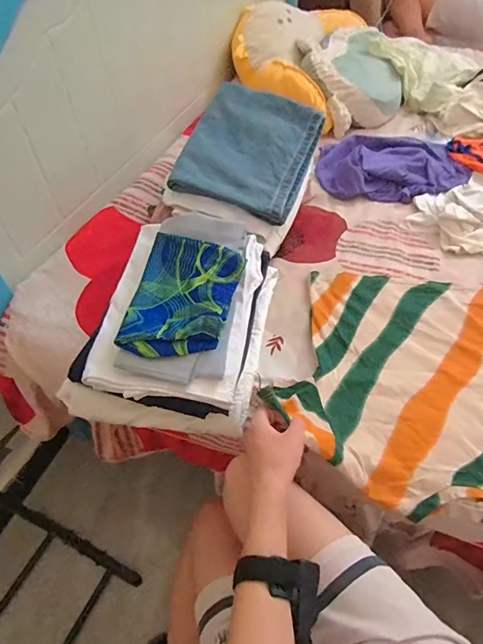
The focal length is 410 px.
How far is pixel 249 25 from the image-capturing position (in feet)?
4.210

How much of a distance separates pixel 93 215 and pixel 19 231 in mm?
211

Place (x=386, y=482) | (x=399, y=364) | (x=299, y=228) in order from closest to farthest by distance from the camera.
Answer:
(x=386, y=482), (x=399, y=364), (x=299, y=228)

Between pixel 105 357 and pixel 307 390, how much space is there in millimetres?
330

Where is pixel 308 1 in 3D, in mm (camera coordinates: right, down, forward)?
(312, -1488, 1927)

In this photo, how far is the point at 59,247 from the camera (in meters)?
0.899

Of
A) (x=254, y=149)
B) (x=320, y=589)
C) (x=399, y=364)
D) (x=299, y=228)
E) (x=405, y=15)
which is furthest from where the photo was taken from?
(x=405, y=15)

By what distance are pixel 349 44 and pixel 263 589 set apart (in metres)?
1.609

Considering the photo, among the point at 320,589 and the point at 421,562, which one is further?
the point at 421,562

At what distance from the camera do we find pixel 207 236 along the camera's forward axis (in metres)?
0.736

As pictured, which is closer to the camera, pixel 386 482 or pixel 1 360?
pixel 386 482

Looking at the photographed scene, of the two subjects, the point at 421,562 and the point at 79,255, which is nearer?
the point at 421,562

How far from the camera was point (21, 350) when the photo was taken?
2.506ft

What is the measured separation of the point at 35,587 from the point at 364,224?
121.2 centimetres

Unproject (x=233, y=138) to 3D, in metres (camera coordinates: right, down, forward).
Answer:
(-0.016, -0.389, 0.878)

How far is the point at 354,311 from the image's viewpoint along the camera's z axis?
2.671 feet

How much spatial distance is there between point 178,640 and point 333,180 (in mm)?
1079

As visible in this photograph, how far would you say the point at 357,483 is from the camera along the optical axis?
0.596 m

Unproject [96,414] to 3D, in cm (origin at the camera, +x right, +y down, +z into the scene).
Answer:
(-23.8, 15.3, 68.0)

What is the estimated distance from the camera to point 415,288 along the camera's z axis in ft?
2.785

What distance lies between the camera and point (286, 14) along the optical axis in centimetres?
136.5

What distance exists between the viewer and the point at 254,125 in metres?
0.883

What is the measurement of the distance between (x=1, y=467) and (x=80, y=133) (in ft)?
2.801
